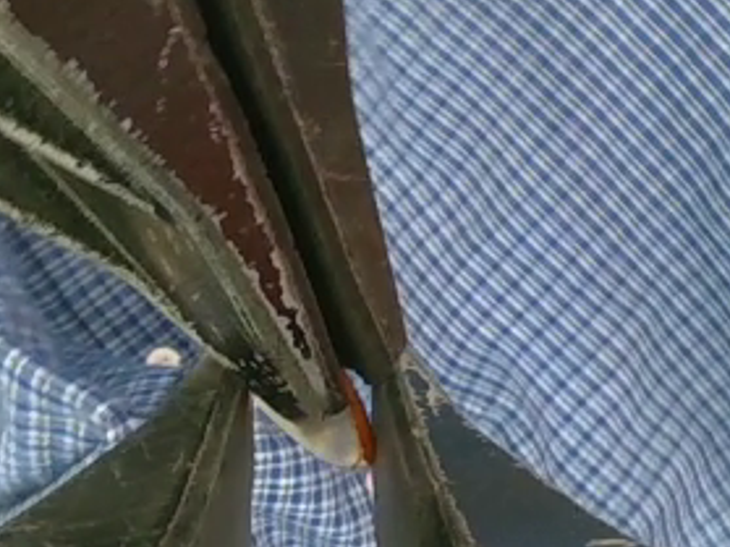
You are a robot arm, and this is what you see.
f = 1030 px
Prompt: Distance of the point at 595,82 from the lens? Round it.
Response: 37 centimeters

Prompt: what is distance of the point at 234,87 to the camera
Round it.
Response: 9 centimeters

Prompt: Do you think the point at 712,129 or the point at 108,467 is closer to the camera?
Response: The point at 108,467

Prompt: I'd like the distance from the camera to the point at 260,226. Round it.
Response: 10 centimeters

